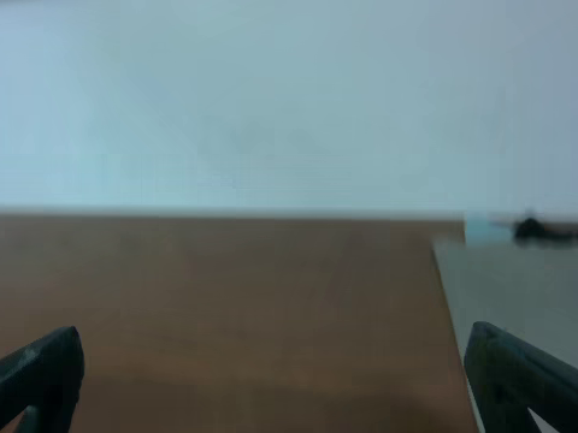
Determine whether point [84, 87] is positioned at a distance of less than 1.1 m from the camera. Yes
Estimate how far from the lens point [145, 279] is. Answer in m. The camera is 0.487 m from point [145, 279].
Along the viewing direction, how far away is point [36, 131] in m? It's 0.643 m away.
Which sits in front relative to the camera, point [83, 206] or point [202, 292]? Closer: point [202, 292]
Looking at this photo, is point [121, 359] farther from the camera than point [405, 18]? No
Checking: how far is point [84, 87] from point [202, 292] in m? Roughly 0.396 m in a straight line.
